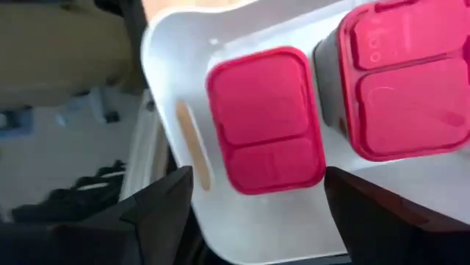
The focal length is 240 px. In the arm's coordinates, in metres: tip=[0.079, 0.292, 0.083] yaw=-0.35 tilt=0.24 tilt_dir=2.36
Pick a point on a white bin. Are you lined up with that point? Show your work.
White bin: at (169, 66)
Where the gripper would land: (260, 170)
Error right in the picture ≈ -0.054 m
Error up in the picture ≈ 0.048 m
Picture right, in the arm's axes = (cos(yaw), sin(yaw)) = (cos(-0.35), sin(-0.35)) = (0.939, -0.343)
Picture up, in the arm's axes = (-sin(yaw), cos(yaw)) = (0.343, 0.939)
Move = error right × picture right + error up × picture up = -0.054 × (0.939, -0.343) + 0.048 × (0.343, 0.939) = (-0.034, 0.064) m
Goal = tip + move = (0.079, 0.292) + (-0.034, 0.064) = (0.045, 0.356) m
Distance to move = √((-0.034)² + 0.064²) = 0.072 m
Lined up (within 0.02 m)? 0.072 ≥ 0.02, so no
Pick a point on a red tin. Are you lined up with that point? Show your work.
Red tin: at (265, 117)
Where the gripper would land: (260, 170)
Error right in the picture ≈ 0.002 m
Error up in the picture ≈ 0.025 m
Picture right, in the arm's axes = (cos(yaw), sin(yaw)) = (cos(-0.35), sin(-0.35)) = (0.939, -0.343)
Picture up, in the arm's axes = (-sin(yaw), cos(yaw)) = (0.343, 0.939)
Move = error right × picture right + error up × picture up = 0.002 × (0.939, -0.343) + 0.025 × (0.343, 0.939) = (0.010, 0.023) m
Goal = tip + move = (0.079, 0.292) + (0.010, 0.023) = (0.089, 0.315) m
Distance to move = √(0.010² + 0.023²) = 0.025 m
Lined up (within 0.02 m)? 0.025 ≥ 0.02, so no
